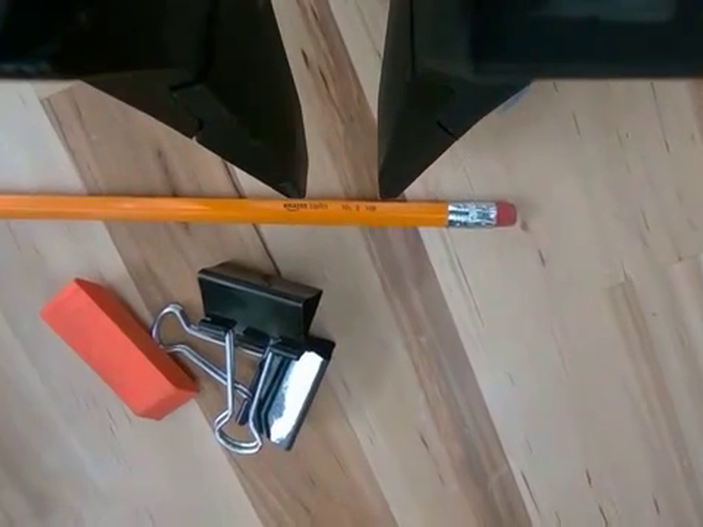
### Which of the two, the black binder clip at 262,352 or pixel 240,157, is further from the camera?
The black binder clip at 262,352.

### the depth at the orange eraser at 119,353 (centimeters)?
15.1 centimeters.

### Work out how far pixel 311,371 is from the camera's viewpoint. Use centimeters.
14.3 centimeters.

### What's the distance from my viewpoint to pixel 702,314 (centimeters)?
14.8 centimeters.

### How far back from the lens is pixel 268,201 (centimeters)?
14.2 centimeters.

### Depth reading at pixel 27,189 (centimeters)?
14.9 centimeters.

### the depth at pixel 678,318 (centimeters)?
14.9 centimeters.

